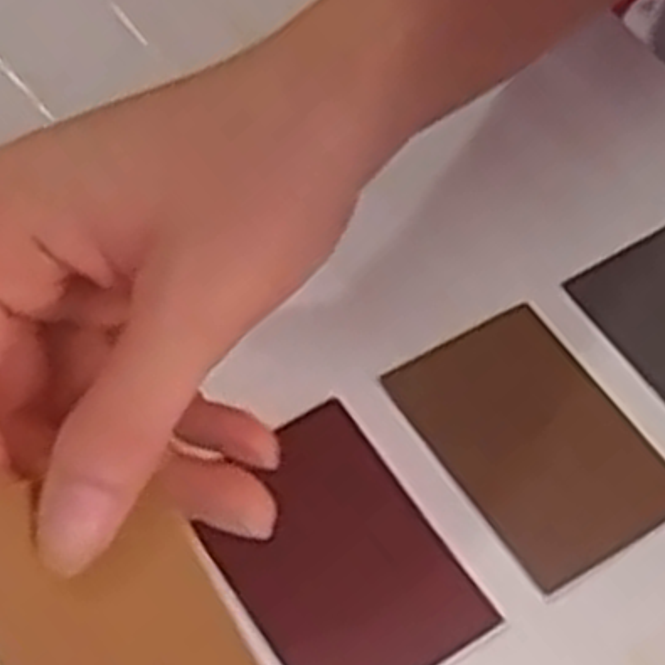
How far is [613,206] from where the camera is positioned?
377 mm

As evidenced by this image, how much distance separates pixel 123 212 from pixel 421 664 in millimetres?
117

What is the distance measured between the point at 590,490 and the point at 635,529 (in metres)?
0.01

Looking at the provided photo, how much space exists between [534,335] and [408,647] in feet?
0.31

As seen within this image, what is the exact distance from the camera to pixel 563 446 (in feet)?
1.10

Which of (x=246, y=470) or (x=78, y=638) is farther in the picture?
(x=246, y=470)

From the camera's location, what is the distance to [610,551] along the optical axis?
1.037 feet

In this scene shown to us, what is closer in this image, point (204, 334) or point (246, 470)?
point (204, 334)

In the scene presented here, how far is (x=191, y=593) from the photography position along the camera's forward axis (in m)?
0.28

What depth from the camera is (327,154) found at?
0.915 feet

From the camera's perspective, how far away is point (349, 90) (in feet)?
0.93

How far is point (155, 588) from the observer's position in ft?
0.90

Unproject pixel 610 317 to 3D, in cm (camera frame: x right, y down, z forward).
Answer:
(7.4, -0.4, 35.8)

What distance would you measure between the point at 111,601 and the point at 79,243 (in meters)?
0.07

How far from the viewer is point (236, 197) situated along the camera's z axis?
0.897 ft

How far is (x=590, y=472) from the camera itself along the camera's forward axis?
13.01 inches

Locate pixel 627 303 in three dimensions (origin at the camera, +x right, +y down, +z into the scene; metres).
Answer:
(0.078, -0.008, 0.359)

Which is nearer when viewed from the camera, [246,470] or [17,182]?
[17,182]

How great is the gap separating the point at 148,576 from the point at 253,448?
41 mm

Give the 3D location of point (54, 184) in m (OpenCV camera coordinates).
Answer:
(-0.056, -0.030, 0.272)
